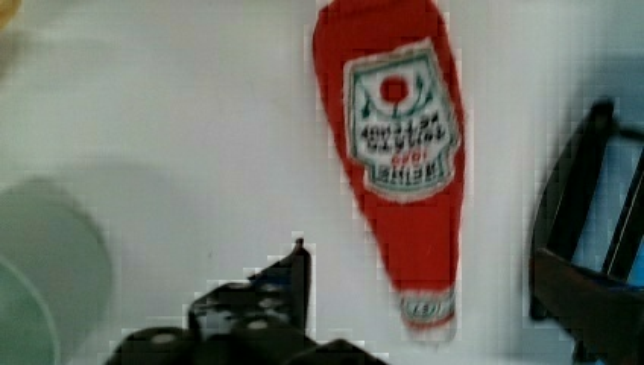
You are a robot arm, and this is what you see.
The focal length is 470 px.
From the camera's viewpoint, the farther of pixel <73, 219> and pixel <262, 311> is pixel <73, 219>.
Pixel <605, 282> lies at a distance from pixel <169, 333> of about 0.122 metres.
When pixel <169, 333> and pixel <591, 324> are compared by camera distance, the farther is pixel <591, 324>.
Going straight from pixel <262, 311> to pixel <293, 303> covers 0.008 metres.
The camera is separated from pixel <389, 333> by 0.337 metres.
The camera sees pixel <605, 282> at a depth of 0.139 metres.
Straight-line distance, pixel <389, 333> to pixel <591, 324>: 0.211 metres.
